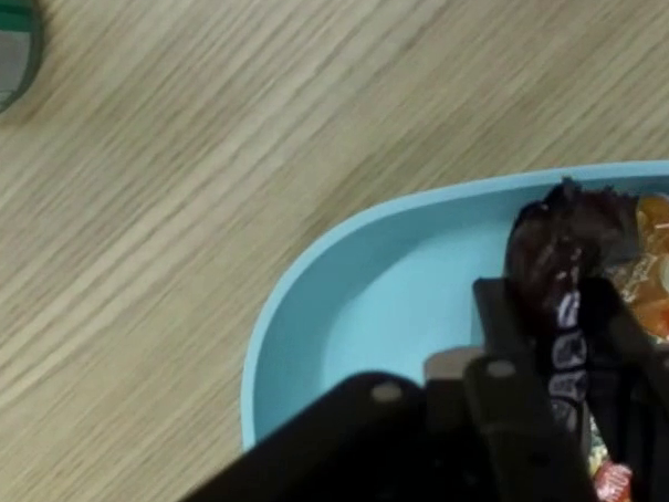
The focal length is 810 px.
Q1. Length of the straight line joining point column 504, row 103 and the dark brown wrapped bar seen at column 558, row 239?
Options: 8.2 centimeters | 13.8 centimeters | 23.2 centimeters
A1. 8.2 centimeters

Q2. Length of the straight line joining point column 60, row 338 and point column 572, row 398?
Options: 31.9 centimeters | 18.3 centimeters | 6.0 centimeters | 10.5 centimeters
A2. 18.3 centimeters

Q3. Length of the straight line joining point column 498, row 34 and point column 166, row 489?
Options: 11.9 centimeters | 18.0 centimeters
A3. 18.0 centimeters

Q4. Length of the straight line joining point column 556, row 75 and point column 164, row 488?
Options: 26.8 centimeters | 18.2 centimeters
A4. 18.2 centimeters

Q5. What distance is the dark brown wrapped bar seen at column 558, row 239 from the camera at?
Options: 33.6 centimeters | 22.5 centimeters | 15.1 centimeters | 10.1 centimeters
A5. 15.1 centimeters

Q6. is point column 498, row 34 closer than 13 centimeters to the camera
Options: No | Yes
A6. No

